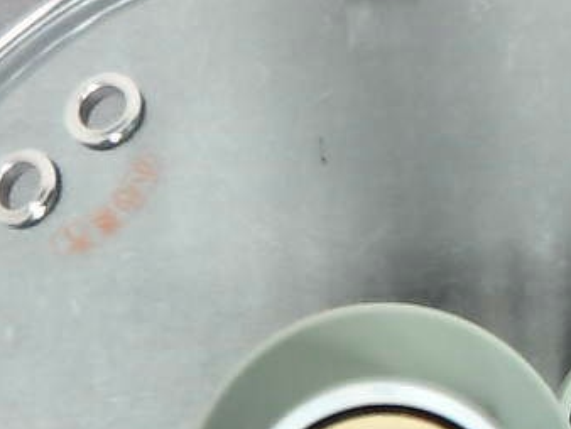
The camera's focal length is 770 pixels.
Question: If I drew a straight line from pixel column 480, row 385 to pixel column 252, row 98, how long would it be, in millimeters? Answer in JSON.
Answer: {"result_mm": 342}

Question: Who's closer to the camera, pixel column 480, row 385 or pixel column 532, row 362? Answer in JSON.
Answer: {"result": "pixel column 480, row 385"}

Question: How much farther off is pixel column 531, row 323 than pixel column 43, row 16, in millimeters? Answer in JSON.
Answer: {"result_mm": 203}

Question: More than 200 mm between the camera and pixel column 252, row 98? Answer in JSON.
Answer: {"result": true}

